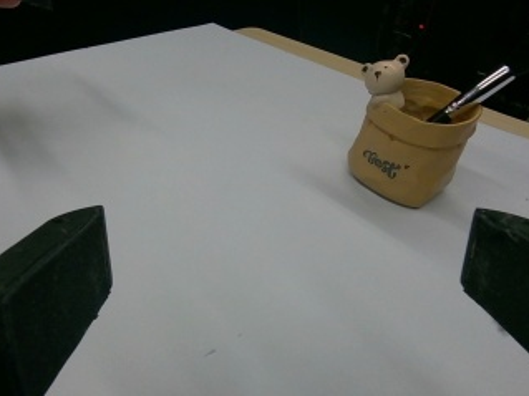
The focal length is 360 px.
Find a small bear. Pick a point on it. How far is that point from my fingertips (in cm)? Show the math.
Where the fingertips would meet: at (281, 217), depth ≈ 11.2 cm
Small bear: at (383, 73), depth ≈ 25.2 cm
Forward = object depth − fingertip depth = 25.2 − 11.2 = 14.0 cm
Right of the fingertips ≈ 8.3 cm
Down from the fingertips ≈ -9.3 cm
Distance = √(forward² + right² + down²) = √(14.0² + 8.3² + (-9.3)²) = 18.7 cm
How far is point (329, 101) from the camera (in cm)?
43.6
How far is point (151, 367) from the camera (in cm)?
19.1
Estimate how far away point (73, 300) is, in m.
0.070
